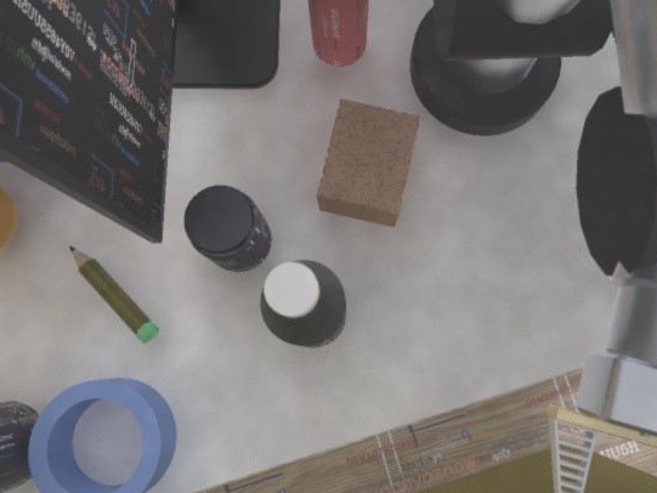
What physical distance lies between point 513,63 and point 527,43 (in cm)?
6.0

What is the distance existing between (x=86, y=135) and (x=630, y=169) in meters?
0.304

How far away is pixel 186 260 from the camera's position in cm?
59.8

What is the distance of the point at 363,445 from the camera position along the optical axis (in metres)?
1.230

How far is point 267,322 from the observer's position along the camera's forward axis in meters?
0.441

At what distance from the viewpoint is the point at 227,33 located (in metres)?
0.624

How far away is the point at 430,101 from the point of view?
58.8 centimetres

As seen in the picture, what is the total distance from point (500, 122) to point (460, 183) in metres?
0.069

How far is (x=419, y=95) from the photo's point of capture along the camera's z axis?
0.605 metres

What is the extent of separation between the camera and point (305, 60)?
628 mm

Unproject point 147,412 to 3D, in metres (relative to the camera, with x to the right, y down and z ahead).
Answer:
(-0.146, 0.134, 0.529)

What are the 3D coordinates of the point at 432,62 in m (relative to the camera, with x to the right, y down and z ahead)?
(0.098, -0.172, 0.586)

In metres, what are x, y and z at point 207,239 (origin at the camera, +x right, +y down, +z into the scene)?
(-0.094, -0.005, 0.498)

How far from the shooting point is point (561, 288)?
0.582 m

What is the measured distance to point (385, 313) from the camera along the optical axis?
584 millimetres
